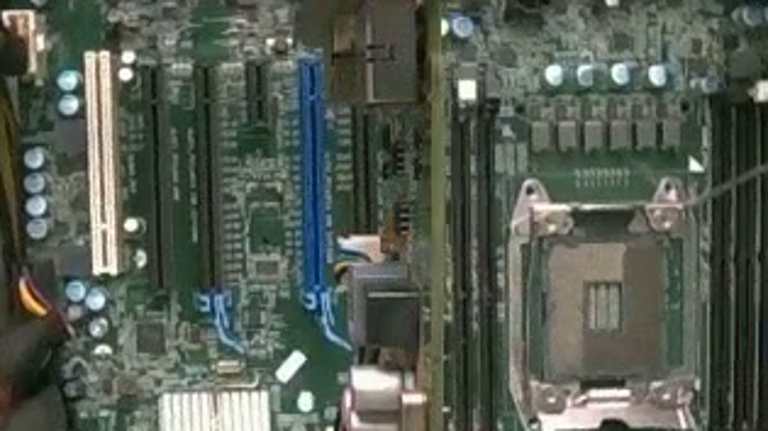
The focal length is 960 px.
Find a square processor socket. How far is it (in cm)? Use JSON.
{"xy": [605, 315], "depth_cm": 38.7}
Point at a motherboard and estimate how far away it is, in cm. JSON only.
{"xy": [637, 169], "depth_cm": 38.4}
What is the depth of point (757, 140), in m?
0.38
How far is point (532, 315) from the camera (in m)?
0.39
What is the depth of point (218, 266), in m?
0.38
